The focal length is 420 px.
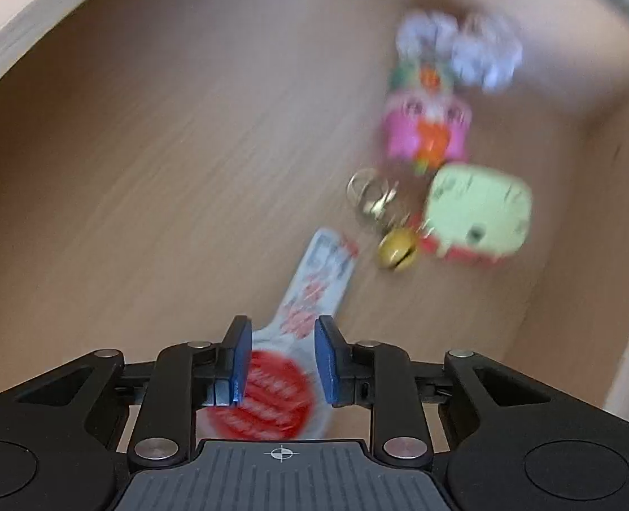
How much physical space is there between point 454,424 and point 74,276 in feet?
0.602

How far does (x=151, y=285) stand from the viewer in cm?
19.4

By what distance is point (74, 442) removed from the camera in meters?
0.057

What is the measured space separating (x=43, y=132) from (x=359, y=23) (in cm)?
21.2

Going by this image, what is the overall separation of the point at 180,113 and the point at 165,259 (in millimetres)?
83

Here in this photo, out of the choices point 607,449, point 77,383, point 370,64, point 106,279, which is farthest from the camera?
point 370,64

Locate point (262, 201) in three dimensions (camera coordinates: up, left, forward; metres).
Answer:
(0.027, 0.026, 0.213)

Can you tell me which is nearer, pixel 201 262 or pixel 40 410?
pixel 40 410

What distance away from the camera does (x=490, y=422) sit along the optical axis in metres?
0.068

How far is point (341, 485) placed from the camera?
56 millimetres

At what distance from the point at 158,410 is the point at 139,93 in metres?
0.202

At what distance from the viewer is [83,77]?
0.213m

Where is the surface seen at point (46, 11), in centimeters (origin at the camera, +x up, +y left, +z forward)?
(8.3, 9.2, 10.7)

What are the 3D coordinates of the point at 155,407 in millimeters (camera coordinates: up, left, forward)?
(-29, 29, 72)

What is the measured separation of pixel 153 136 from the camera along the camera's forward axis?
211 millimetres

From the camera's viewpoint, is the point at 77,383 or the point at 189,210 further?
the point at 189,210

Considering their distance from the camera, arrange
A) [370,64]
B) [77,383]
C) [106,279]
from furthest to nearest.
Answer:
[370,64] > [106,279] > [77,383]

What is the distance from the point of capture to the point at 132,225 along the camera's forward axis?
198mm

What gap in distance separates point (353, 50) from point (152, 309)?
7.60 inches

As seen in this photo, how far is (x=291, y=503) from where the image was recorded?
0.052 metres

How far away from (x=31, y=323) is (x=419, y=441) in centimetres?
19.7

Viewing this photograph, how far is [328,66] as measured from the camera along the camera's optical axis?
0.782 feet

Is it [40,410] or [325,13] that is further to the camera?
[325,13]
